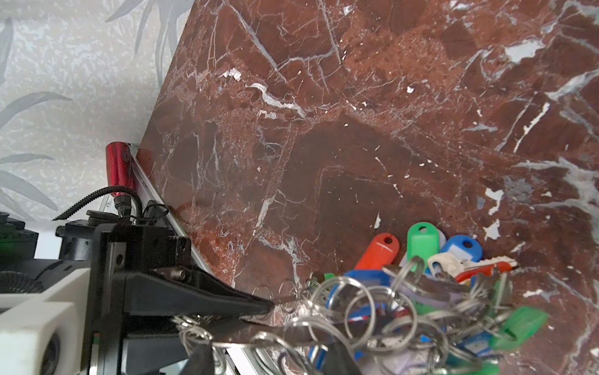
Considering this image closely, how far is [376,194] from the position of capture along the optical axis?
0.291m

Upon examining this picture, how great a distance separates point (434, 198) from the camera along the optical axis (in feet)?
0.858

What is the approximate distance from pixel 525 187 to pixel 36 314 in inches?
11.08

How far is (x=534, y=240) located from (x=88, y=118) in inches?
28.73

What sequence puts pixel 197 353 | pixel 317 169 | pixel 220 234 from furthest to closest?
pixel 220 234
pixel 317 169
pixel 197 353

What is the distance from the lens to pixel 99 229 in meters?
0.168

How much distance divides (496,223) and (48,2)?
0.704 m

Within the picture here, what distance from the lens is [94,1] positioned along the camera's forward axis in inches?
20.63

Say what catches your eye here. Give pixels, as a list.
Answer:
- keyring (285, 360)

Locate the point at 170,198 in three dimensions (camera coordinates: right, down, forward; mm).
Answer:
(-226, 19, 511)

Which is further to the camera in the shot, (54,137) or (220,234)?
(54,137)

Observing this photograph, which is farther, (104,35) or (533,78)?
(104,35)

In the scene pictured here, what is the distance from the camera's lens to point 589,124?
0.215 metres

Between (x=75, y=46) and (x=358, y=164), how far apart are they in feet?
1.902

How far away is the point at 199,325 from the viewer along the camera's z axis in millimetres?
162

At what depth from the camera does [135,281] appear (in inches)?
6.29

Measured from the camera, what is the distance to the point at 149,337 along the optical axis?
156 millimetres

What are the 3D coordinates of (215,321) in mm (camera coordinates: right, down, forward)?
(-48, 70, 168)
